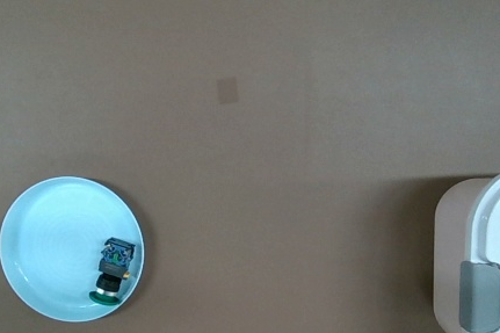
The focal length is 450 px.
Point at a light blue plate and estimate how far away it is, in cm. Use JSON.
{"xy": [56, 227], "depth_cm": 57.1}
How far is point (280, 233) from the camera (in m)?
0.555
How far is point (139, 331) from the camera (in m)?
0.583
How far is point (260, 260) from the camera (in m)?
0.561
